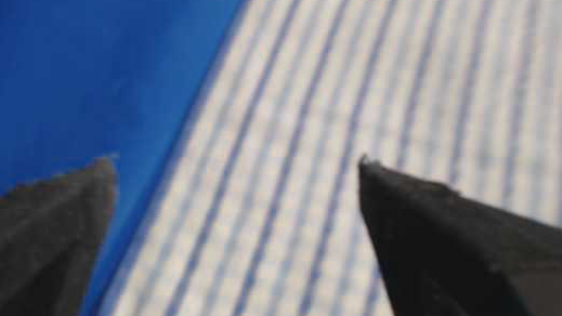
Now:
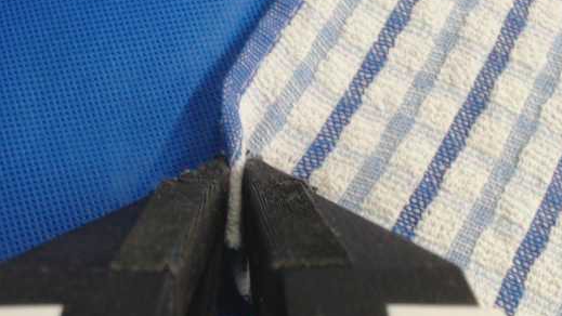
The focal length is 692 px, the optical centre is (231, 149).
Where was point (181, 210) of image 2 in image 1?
on the gripper
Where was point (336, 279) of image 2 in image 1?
on the gripper
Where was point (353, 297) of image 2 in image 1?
on the gripper
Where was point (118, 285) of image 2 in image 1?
on the gripper
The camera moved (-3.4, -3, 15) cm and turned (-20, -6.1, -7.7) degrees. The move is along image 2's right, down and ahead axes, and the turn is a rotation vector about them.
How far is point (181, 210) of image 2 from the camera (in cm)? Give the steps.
In image 1: it moves with the camera, so can't triangulate
Depth by eye ≈ 11.6 cm
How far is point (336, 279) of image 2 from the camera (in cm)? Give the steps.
In image 1: it moves with the camera, so can't triangulate
Depth by eye ≈ 8.9 cm
